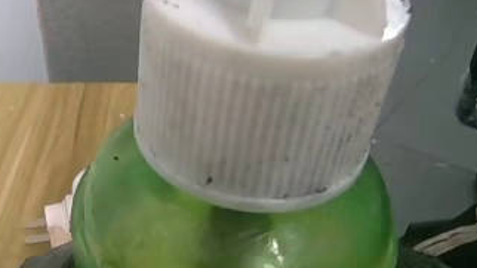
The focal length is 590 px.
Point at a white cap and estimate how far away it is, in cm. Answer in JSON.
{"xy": [274, 17], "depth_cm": 5.3}
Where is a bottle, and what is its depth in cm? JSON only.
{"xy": [234, 242], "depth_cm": 6.3}
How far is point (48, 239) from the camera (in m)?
0.34
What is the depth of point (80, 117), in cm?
43.6
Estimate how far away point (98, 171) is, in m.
0.07
